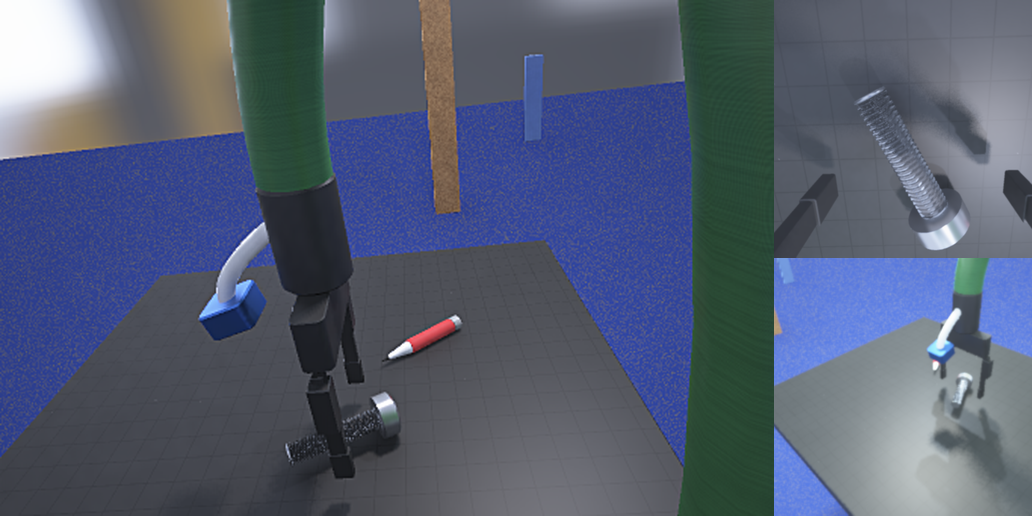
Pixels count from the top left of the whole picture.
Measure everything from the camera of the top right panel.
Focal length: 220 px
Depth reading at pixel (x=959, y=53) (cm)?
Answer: About 12.8 cm.
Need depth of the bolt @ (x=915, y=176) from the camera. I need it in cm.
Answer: About 12.4 cm.
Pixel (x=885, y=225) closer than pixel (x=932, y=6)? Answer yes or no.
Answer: No.
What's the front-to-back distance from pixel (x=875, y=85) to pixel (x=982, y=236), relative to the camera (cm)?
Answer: About 3.0 cm.
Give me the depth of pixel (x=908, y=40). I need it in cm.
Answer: About 12.8 cm.
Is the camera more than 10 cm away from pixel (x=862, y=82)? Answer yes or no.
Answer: Yes.
